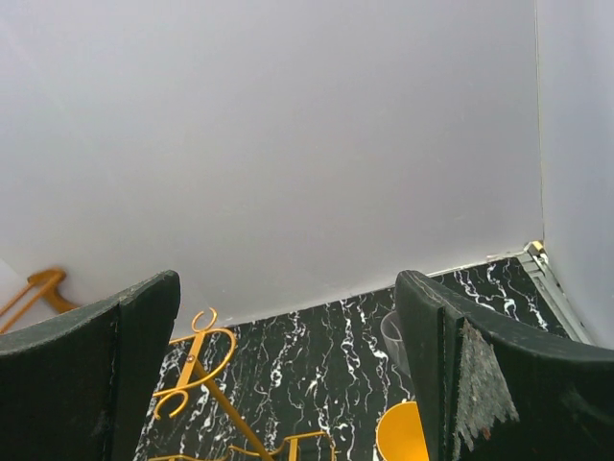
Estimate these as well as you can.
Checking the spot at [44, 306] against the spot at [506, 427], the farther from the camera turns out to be the spot at [44, 306].
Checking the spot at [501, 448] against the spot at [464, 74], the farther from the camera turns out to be the spot at [464, 74].
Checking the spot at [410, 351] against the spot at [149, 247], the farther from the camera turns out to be the spot at [149, 247].
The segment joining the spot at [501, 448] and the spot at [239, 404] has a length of 75 centimeters.
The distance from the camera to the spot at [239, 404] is 75 centimeters.
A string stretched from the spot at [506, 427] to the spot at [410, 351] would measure 6 centimeters.
